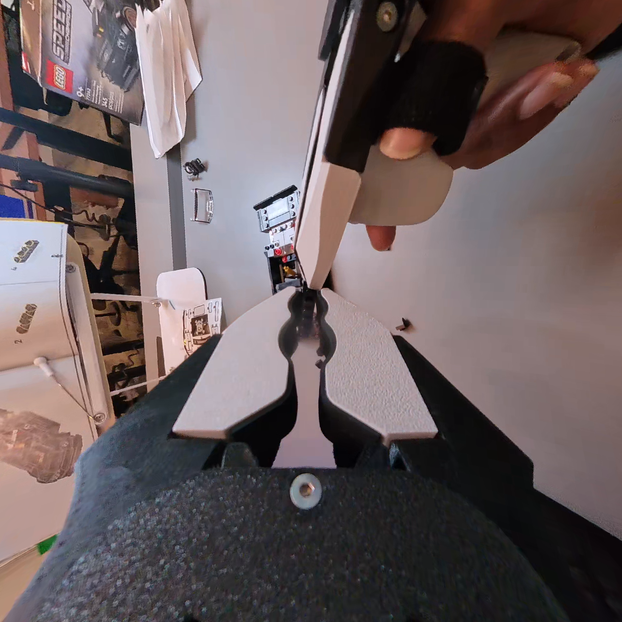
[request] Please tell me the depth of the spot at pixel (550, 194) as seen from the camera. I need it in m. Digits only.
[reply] 0.179
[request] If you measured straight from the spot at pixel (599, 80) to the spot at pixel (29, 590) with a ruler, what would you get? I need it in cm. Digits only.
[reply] 31.3
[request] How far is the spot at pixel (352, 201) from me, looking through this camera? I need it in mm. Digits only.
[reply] 97
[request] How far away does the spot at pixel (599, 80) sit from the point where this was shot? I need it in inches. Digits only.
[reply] 6.3
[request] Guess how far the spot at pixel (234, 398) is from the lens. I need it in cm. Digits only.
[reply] 7.1
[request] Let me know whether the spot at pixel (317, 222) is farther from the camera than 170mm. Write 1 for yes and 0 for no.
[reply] 0
